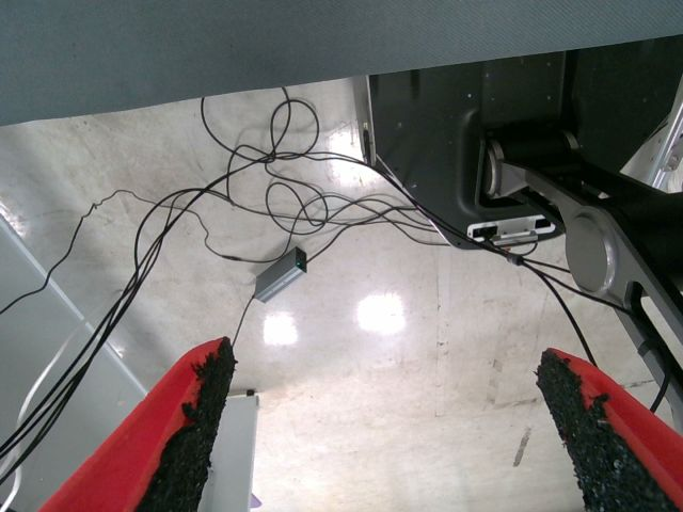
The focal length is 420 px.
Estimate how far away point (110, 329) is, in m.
0.746
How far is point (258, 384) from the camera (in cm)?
202.2
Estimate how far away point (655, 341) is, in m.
0.431
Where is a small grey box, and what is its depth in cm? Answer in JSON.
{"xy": [290, 266], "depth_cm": 136.7}
